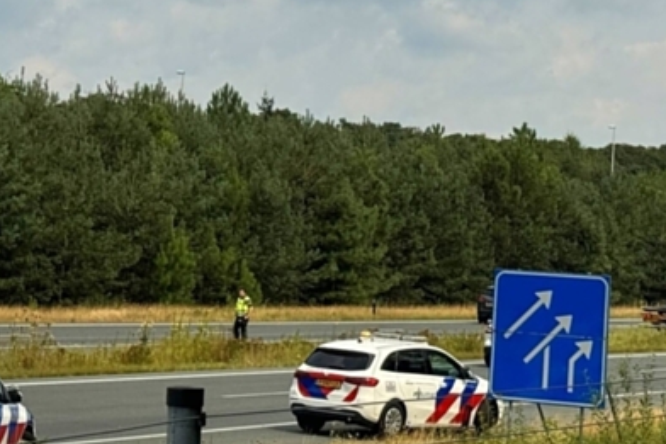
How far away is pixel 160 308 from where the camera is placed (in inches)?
2190

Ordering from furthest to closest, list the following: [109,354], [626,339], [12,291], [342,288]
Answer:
[342,288] > [12,291] > [626,339] > [109,354]

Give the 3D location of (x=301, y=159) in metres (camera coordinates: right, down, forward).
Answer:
(-1.48, -2.98, 71.52)

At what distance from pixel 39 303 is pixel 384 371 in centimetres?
3742

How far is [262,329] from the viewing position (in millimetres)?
49051

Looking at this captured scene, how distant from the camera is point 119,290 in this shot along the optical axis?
61.1m

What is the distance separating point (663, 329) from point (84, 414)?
1384 inches

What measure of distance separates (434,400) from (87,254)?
1519 inches

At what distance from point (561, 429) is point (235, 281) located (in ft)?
173

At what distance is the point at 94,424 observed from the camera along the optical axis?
21.3m

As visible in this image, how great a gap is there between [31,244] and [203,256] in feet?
30.3

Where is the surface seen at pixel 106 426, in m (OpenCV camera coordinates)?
(-3.14, 2.83, 21.04)

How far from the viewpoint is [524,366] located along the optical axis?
1118cm

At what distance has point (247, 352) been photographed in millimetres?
33507

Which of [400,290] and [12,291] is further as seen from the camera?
[400,290]

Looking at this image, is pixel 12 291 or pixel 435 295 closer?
pixel 12 291

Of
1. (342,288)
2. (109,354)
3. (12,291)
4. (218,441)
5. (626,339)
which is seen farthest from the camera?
(342,288)

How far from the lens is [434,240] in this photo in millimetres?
75264

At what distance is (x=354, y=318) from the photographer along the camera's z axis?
59972 millimetres

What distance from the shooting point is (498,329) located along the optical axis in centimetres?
1146

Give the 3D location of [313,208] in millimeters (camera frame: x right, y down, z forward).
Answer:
(-911, -637, 70763)

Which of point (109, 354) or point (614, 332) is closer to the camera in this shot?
point (109, 354)

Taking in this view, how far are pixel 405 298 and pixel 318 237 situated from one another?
22.1ft
